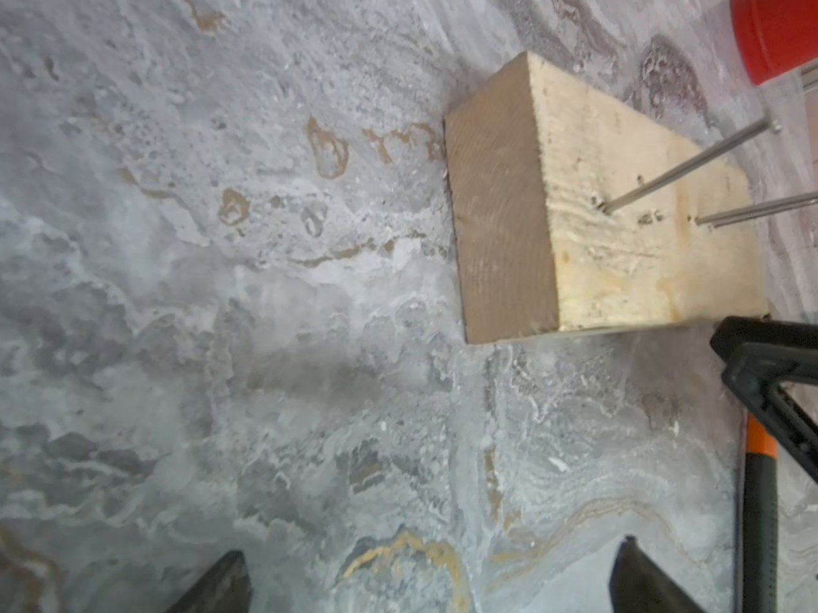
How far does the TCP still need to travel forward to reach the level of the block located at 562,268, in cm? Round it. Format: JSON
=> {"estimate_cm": 6}
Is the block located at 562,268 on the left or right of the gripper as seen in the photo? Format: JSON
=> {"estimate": "right"}
